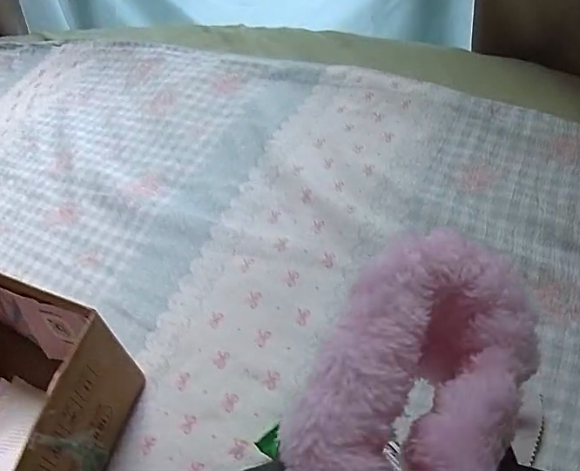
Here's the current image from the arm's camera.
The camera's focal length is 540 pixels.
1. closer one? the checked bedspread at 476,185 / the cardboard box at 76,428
the cardboard box
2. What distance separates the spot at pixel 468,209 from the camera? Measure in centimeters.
48.1 cm or so.
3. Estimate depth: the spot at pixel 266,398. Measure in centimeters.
Looks like 39.3 cm.
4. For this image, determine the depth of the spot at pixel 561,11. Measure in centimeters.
About 59.7 cm from the camera.
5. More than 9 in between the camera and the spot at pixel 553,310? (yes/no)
yes
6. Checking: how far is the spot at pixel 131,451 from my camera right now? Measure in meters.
Roughly 0.385 m.
